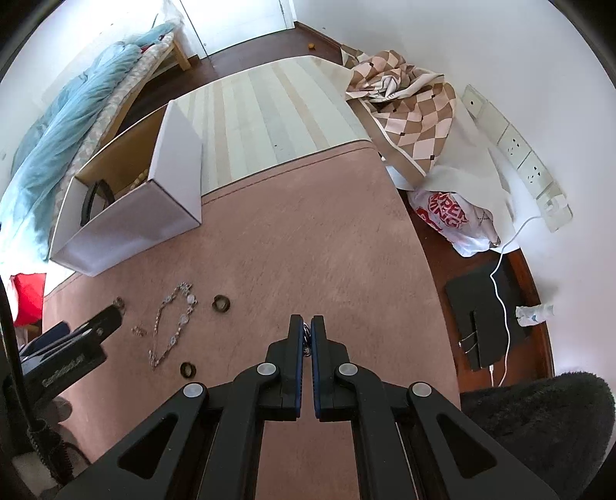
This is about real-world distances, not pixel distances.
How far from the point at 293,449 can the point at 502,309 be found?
65.2 cm

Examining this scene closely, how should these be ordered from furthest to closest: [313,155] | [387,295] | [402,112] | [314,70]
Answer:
[402,112], [314,70], [313,155], [387,295]

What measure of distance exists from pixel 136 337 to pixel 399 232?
9.55 inches

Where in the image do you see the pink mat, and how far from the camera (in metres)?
[308, 250], 0.170 metres

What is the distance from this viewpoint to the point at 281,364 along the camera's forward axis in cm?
8.5

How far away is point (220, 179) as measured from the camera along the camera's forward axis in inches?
8.15

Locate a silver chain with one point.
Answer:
(306, 339)

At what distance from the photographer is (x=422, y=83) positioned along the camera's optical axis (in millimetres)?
450

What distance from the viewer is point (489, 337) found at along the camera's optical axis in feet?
1.521

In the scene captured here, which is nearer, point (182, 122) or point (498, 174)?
point (182, 122)

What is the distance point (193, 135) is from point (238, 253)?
0.152 metres

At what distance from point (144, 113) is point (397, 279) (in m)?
2.077

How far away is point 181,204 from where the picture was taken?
0.161 m

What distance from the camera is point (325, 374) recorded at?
0.259ft

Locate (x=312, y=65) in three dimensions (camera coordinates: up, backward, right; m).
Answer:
(0.295, -0.266, 0.010)

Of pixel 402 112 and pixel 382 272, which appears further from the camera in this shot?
pixel 402 112

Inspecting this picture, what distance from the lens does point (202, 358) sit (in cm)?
15.5

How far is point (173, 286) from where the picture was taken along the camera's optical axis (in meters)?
0.178

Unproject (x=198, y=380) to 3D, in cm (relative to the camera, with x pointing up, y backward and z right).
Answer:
(-9.0, -15.0, -8.2)
